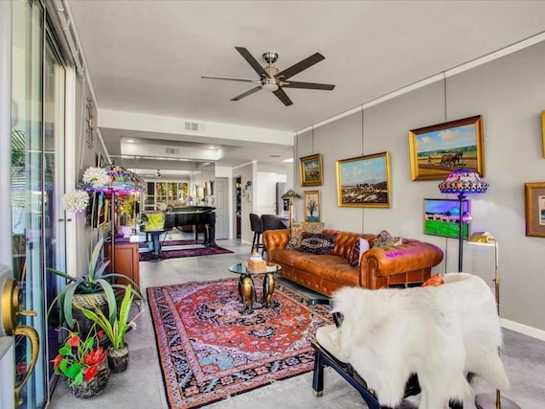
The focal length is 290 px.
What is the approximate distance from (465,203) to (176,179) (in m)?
12.8

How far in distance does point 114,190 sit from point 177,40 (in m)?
1.60

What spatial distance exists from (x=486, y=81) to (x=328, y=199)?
9.76ft

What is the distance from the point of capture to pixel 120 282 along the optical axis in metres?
3.82

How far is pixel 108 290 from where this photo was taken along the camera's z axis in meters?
2.10

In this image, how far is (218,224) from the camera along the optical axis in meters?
10.3

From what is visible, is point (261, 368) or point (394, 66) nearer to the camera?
point (261, 368)

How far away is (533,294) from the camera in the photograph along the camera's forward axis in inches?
109

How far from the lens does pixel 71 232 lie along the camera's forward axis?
2.58 meters

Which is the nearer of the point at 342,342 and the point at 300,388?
the point at 342,342

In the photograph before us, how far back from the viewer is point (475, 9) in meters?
2.33

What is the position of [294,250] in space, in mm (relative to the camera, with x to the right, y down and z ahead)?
(366, 760, 4809)

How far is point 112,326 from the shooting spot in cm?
223

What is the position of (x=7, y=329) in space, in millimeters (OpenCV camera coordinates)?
(-644, 302, 714)

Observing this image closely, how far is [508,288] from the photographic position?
9.71 feet

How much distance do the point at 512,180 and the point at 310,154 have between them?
11.6 ft

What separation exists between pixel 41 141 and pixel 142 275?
3784mm

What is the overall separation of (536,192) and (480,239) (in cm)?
80

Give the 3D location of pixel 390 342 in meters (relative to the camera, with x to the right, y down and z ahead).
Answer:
(0.55, 0.64, 1.34)

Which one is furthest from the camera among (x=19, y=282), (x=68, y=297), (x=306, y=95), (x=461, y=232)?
(x=306, y=95)

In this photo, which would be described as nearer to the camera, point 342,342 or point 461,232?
point 342,342

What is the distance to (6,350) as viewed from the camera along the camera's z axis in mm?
687

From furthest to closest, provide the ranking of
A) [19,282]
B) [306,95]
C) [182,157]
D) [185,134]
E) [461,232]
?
[182,157], [185,134], [306,95], [461,232], [19,282]
